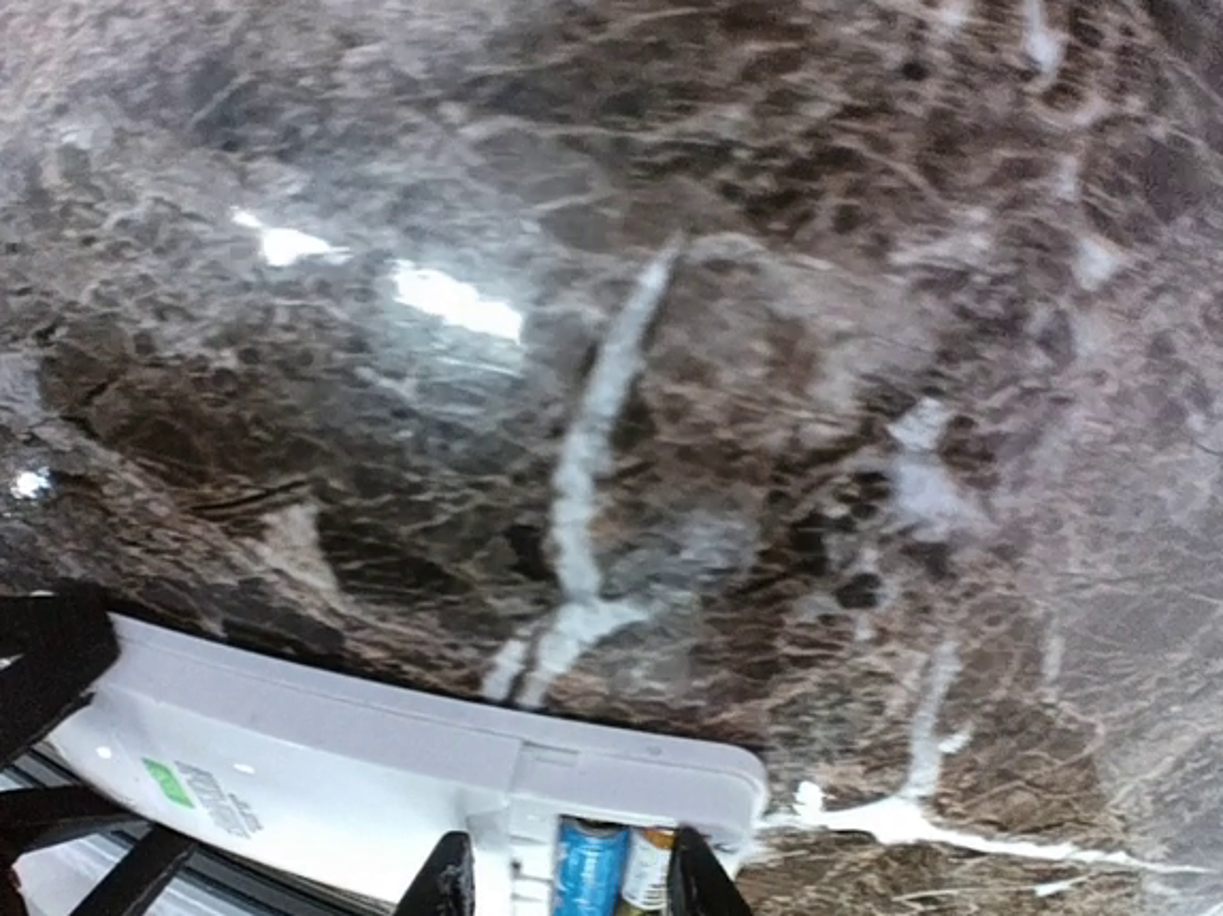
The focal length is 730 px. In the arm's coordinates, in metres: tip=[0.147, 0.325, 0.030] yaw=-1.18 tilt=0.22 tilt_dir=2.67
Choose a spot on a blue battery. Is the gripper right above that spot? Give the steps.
Blue battery: pixel (591, 861)
Spot straight below the gripper: (576, 837)
Gap right in the picture ≈ 0.002 m
Gap up in the picture ≈ -0.005 m
Picture right, in the arm's axes = (cos(yaw), sin(yaw)) = (cos(-1.18), sin(-1.18)) = (0.381, -0.925)
Picture up, in the arm's axes = (-sin(yaw), cos(yaw)) = (0.925, 0.381)
Move = gap right × picture right + gap up × picture up = 0.002 × (0.381, -0.925) + (-0.005) × (0.925, 0.381) = (-0.004, -0.004) m
Target = tip + move = (0.147, 0.325) + (-0.004, -0.004) = (0.143, 0.321) m
Distance to move = √((-0.004)² + (-0.004)²) = 0.006 m
Lined up (within 0.02 m)? 0.006 < 0.02, so yes
